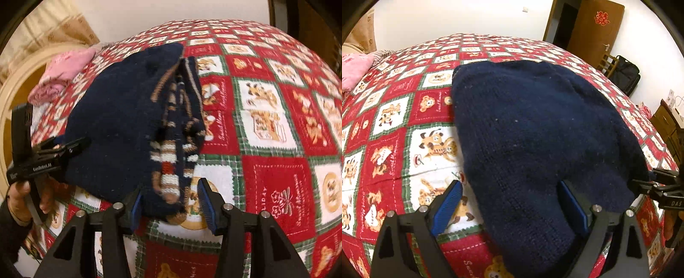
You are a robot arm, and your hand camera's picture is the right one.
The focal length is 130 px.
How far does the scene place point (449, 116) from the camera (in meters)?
0.180

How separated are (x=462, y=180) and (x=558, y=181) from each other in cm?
9.4

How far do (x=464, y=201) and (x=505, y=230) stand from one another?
0.188 feet

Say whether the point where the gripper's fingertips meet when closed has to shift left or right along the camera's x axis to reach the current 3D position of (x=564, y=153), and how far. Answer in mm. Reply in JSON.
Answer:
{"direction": "right", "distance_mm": 49}

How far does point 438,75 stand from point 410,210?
0.282 m

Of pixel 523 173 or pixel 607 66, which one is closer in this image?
pixel 523 173

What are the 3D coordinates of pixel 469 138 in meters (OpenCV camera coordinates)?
(-0.033, -0.006, 0.108)

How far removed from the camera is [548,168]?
9.9cm

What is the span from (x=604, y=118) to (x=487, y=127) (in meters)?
0.150

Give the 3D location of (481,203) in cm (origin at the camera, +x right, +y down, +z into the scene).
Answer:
(-2.1, 4.4, 9.2)

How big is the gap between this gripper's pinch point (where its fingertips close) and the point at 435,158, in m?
0.088

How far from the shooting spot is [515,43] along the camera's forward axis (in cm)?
61.1

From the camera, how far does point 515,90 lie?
0.425 ft

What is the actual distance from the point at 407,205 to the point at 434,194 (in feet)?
0.112

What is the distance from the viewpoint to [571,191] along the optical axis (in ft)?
0.277

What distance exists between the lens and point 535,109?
4.66 inches

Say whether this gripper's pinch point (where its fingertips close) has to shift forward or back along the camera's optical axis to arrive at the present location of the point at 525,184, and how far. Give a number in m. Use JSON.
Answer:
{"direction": "back", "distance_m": 0.043}

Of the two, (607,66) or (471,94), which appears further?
(607,66)

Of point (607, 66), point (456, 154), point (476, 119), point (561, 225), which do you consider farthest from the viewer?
point (607, 66)

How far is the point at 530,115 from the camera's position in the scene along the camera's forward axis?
0.112 metres

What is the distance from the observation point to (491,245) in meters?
0.092

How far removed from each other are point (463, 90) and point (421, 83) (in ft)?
0.561

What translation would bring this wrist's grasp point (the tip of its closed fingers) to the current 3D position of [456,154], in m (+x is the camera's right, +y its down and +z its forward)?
(-0.061, -0.025, 0.015)

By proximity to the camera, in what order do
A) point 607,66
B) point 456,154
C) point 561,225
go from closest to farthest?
point 561,225 < point 456,154 < point 607,66

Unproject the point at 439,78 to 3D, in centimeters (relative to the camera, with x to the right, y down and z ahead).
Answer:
(-15.2, -14.8, 23.3)

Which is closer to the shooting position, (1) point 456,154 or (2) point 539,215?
(2) point 539,215

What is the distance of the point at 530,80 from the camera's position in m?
0.160
